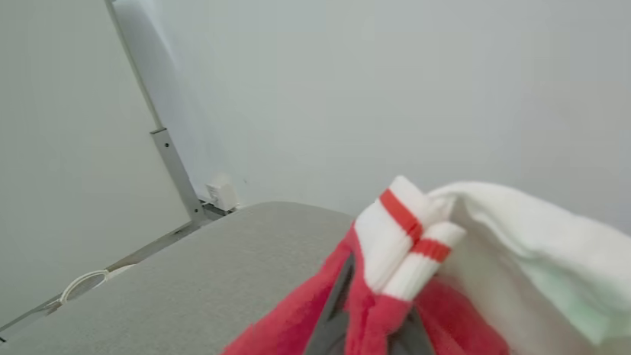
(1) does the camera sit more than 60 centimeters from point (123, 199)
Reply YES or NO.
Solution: YES
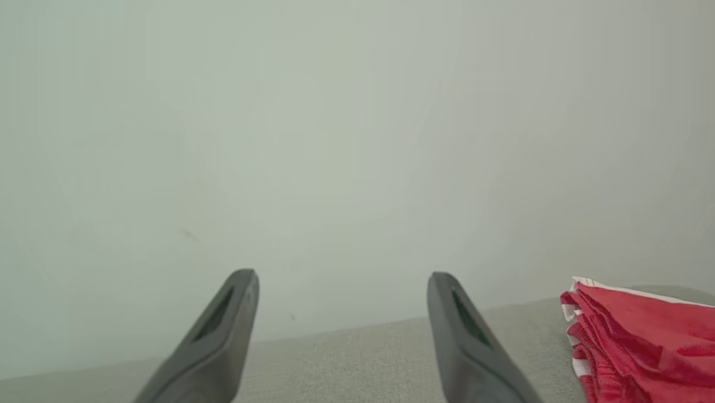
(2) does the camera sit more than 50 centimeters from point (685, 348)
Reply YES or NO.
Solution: NO
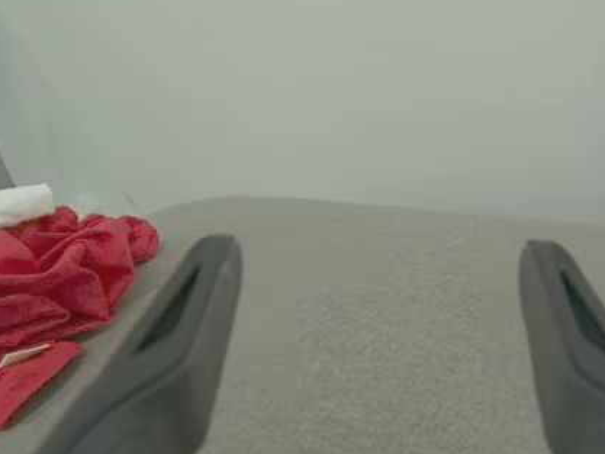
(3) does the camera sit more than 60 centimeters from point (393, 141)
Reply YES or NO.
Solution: YES
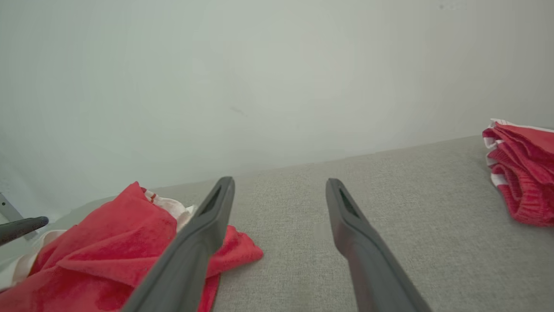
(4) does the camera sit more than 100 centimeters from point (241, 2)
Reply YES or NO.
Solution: NO
